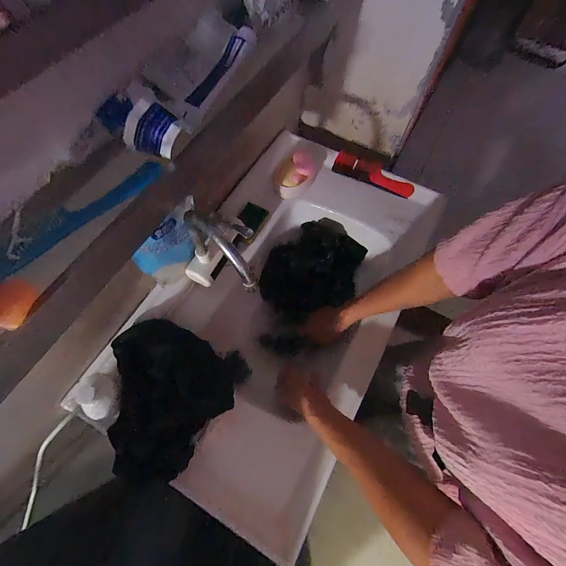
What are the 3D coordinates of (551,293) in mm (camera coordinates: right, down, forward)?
(219, 9, 221)

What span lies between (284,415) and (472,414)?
0.326 meters

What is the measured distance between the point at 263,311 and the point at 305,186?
32.6 centimetres

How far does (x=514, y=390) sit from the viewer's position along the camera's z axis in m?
0.229

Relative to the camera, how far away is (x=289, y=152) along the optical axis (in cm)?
66.9

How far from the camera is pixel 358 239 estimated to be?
2.245ft

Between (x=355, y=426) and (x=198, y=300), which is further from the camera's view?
(x=198, y=300)

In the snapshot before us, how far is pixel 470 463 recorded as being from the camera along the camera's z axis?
0.244 meters

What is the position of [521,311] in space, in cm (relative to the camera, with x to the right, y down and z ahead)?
(20.6, 2.4, 23.3)

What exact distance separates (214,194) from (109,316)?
32.7cm

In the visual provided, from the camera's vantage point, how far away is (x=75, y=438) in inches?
21.57

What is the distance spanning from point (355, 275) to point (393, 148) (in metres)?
0.364

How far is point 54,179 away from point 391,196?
663 millimetres

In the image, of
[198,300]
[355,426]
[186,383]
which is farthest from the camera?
[198,300]

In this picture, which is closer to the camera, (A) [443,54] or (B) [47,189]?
(B) [47,189]

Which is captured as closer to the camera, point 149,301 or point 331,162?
point 149,301

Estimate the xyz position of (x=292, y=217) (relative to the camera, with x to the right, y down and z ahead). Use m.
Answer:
(0.025, -0.167, 0.682)

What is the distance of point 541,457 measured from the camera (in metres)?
0.193

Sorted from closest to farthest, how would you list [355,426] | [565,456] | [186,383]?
[565,456]
[355,426]
[186,383]

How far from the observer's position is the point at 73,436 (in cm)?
54.6

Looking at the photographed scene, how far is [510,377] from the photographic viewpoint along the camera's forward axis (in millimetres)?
232

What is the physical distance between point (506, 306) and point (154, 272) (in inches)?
20.34

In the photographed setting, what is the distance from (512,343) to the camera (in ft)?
0.760
